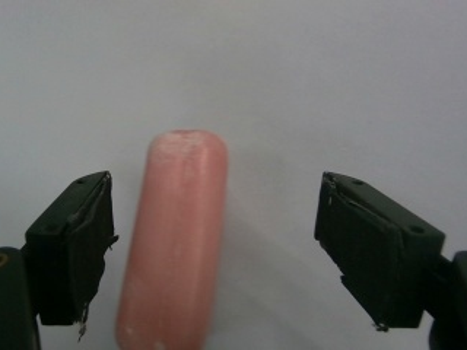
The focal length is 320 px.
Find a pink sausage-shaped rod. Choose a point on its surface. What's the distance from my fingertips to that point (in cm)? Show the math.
Where the fingertips would meet: at (212, 193), depth ≈ 11.2 cm
Pink sausage-shaped rod: at (170, 280), depth ≈ 9.9 cm
Ahead = object depth - fingertip depth = 9.9 - 11.2 = -1.3 cm
Right of the fingertips ≈ -1.4 cm
Down from the fingertips ≈ 2.7 cm
Total distance = √(ahead² + right² + down²) = √((-1.3)² + (-1.4)² + 2.7²) = 3.3 cm
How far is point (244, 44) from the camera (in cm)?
18.7
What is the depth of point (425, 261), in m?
0.065
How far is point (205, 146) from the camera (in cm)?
11.1
